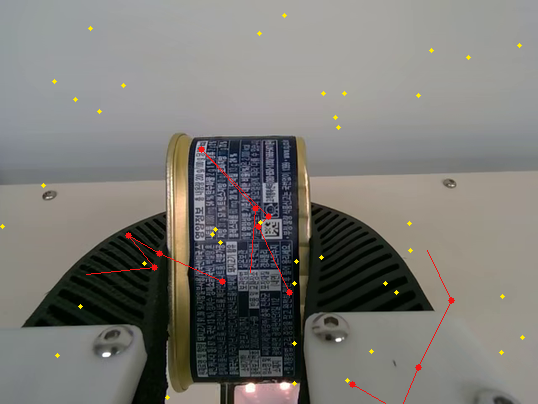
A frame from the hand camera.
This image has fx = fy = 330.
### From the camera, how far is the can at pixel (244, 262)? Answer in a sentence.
The picture puts the can at pixel (244, 262) at a depth of 10.1 centimetres.

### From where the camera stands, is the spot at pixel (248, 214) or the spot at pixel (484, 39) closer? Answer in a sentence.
The nearer to the camera, of the spot at pixel (248, 214) and the spot at pixel (484, 39), is the spot at pixel (248, 214).

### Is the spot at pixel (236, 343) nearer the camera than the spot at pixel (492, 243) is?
Yes

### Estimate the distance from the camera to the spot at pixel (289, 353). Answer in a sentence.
The spot at pixel (289, 353) lies at roughly 10.0 centimetres from the camera.

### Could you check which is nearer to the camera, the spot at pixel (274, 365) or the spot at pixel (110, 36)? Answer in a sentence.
Comparing the spot at pixel (274, 365) with the spot at pixel (110, 36), the nearer to the camera is the spot at pixel (274, 365).

